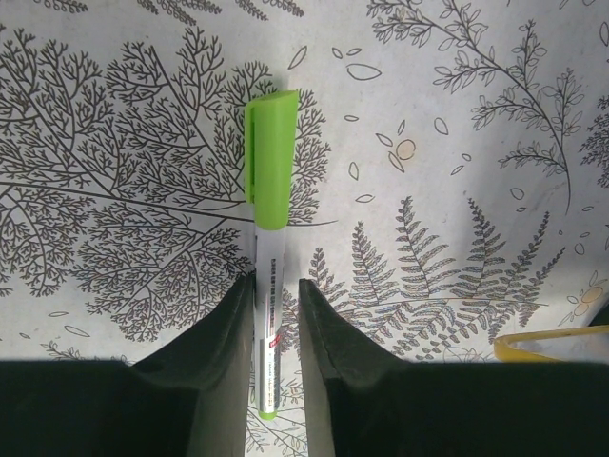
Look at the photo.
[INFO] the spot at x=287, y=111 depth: 0.111 m
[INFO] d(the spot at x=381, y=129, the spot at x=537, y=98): 0.059 m
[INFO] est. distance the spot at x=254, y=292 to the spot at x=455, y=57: 0.102 m
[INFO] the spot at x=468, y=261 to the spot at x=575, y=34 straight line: 0.089 m
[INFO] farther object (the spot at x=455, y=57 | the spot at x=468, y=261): the spot at x=468, y=261
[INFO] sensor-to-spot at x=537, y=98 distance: 0.146 m
